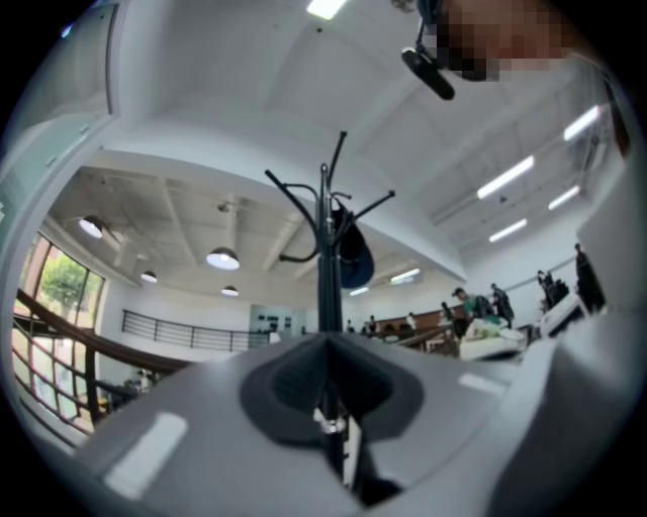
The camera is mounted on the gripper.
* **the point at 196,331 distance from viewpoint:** 12.6 ft
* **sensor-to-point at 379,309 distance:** 19.9 ft
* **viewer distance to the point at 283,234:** 13.0 ft
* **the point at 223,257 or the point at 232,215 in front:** The point at 223,257
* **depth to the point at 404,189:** 9.2 ft
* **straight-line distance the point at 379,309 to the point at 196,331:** 22.7 ft
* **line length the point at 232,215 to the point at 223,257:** 3.9 ft
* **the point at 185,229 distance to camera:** 10.2 ft
